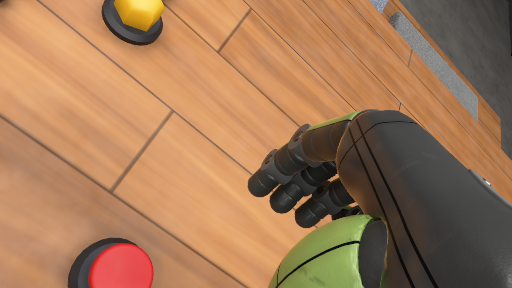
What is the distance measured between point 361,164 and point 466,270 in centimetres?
4.9

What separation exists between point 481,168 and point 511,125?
2.982m

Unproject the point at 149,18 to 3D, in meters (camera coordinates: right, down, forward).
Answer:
(-0.127, -0.150, 0.450)

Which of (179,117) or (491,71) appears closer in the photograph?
(179,117)

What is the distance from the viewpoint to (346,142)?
130 millimetres

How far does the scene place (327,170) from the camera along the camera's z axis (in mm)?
197

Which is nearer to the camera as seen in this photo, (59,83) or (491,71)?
(59,83)

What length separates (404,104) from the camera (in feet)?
2.685

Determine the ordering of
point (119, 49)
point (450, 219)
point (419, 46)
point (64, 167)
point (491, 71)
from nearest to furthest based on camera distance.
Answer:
point (450, 219) < point (64, 167) < point (119, 49) < point (419, 46) < point (491, 71)

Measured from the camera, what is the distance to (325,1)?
2.538 ft

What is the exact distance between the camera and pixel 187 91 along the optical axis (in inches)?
19.53

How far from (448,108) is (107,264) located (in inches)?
34.79

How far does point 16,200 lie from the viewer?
34.4cm

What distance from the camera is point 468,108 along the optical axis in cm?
154.3

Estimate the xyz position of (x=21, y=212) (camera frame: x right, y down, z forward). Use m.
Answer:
(-0.213, 0.062, 0.343)

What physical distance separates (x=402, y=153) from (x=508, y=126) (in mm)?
3871

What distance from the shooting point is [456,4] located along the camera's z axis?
3.611 m

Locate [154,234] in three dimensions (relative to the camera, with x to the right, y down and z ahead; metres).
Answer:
(-0.109, 0.098, 0.407)

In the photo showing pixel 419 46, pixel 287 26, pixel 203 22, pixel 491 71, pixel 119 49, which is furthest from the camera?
pixel 491 71

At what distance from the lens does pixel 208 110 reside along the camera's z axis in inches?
19.90

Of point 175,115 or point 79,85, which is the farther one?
point 175,115

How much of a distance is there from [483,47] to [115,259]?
13.683 feet
